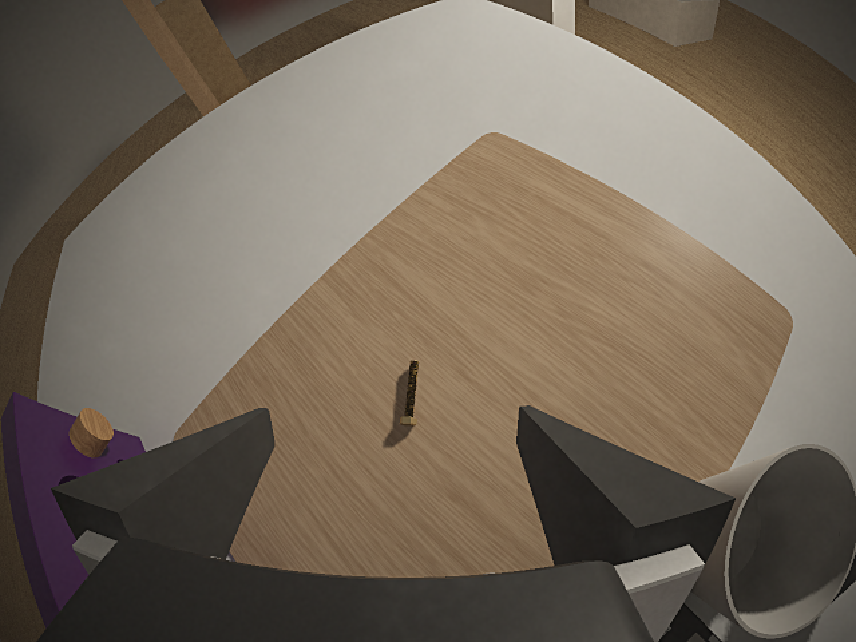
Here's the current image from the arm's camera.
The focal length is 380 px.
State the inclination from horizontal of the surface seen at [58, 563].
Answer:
90°
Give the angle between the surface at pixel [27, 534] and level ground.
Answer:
2°
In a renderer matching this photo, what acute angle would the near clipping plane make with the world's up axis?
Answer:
62°
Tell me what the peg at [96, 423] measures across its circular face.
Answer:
3 cm
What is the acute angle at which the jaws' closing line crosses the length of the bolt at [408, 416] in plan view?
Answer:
83°
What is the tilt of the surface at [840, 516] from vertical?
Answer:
3°
